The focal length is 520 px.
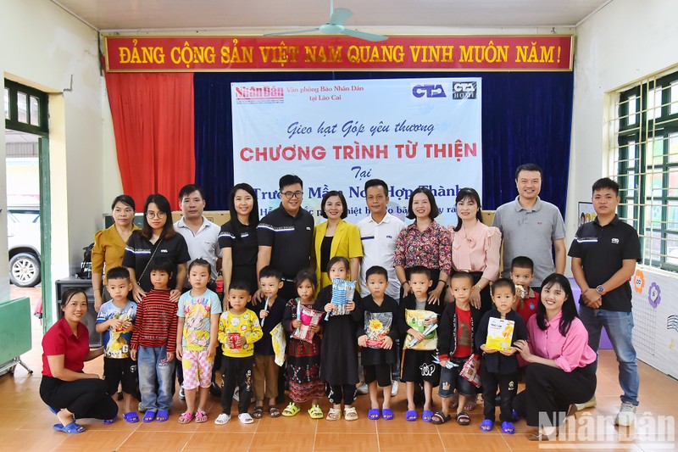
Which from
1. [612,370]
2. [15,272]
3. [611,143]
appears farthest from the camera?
[15,272]

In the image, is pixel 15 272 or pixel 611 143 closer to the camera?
pixel 611 143

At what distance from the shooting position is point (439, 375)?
3.20 meters

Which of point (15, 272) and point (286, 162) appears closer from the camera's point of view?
point (286, 162)

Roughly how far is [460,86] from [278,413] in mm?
3982

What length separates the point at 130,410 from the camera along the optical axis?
329 cm

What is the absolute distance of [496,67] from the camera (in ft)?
18.7

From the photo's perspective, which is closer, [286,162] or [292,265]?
[292,265]

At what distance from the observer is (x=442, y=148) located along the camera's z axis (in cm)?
567

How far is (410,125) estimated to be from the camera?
5664 mm

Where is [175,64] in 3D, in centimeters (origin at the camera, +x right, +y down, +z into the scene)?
(-180, -177, 574)

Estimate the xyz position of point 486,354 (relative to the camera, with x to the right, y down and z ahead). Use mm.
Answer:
(854, 739, 3023)

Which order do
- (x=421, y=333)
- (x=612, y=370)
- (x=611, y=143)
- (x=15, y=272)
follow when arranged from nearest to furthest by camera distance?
(x=421, y=333), (x=612, y=370), (x=611, y=143), (x=15, y=272)

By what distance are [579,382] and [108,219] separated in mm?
4710

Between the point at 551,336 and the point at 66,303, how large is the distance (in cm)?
285

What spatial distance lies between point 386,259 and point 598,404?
169cm

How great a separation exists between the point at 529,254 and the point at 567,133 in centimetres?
305

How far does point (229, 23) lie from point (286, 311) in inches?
145

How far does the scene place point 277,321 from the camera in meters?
3.28

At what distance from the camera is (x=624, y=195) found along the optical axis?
196 inches

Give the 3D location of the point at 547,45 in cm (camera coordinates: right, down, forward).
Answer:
(226, -196, 569)

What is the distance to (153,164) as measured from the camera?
229 inches

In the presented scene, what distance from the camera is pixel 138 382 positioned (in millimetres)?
3291
